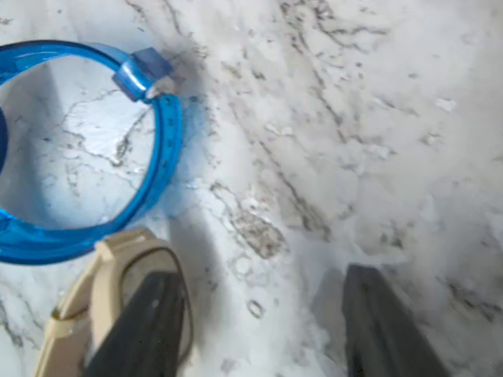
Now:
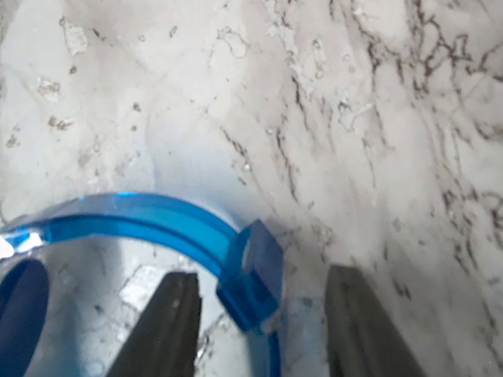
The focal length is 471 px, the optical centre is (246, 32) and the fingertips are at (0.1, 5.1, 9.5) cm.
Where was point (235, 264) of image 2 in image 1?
[128, 59]
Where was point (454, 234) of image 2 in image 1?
[290, 30]
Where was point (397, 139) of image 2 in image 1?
out of view
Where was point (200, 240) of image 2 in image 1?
[103, 52]
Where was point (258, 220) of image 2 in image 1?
[151, 48]
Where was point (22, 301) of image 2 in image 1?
out of view
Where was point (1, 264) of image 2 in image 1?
out of view
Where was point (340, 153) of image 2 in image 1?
out of view
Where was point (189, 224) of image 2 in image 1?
[97, 47]
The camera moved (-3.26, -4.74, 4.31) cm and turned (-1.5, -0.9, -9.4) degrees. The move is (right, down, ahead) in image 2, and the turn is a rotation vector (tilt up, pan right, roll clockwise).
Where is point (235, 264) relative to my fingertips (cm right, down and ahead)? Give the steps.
Same point in image 1: (128, 59)
Lens distortion: small
With the camera's turn undone = (128, 59) rotated by (1.5, 0.9, 9.4) degrees = (134, 28)
Parallax in y = 28 - 264 = -236 px
Pixels from centre = 28 - 32 = -4 px
Depth = (focal length * move down - pixels from centre * move ahead) / parallax = (471 * (-4.74) - (-4) * 4.31) / (-236) = (-2232.54 - (-17.24)) / (-236) = -2215.3 / (-236) = 9.4 cm
Right of the camera ~ -0.2 cm
Down from the camera ~ 4.3 cm
Offset = (right, down, depth) - fingertips = (-0.2, 4.3, 9.4) - (0.1, 5.1, 9.5) = (-0.3, -0.8, -0.1) cm
Between the fingers? yes
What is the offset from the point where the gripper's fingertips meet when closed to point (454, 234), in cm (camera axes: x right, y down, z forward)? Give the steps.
Same point in image 1: (290, 30)
Lens distortion: small
With the camera's turn undone = (290, 30) rotated by (1.5, 0.9, 9.4) degrees = (298, 26)
Parallax in y = 26 - 234 = -208 px
Pixels from centre = 26 - 32 = -6 px
Depth = (focal length * move down - pixels from centre * move ahead) / parallax = (471 * (-4.74) - (-6) * 4.31) / (-208) = (-2232.54 - (-25.86)) / (-208) = -2206.68 / (-208) = 10.6 cm
Right of the camera ~ 4.7 cm
Down from the camera ~ 4.2 cm
Offset = (right, down, depth) - fingertips = (4.7, 4.2, 10.6) - (0.1, 5.1, 9.5) = (4.6, -0.9, 1.1) cm
Between the fingers? maybe
